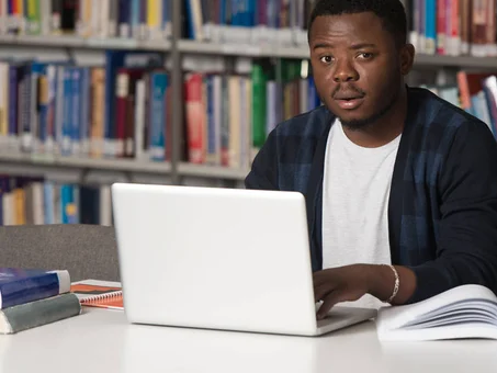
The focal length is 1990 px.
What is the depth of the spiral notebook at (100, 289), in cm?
345.7
